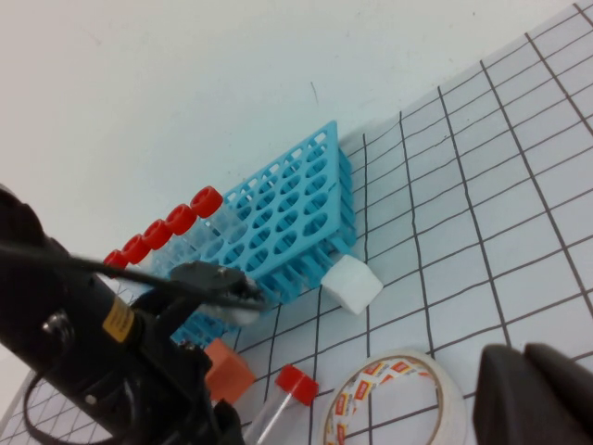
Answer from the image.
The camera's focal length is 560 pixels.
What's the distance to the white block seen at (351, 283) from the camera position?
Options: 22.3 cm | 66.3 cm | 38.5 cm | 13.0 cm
38.5 cm
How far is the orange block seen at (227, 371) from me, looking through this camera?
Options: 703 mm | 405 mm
405 mm
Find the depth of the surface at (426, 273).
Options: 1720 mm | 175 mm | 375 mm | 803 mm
375 mm
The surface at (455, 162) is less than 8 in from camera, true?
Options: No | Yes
No
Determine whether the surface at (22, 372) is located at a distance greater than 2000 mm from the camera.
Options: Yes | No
No
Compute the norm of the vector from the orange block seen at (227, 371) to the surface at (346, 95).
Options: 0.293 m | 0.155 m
0.293 m
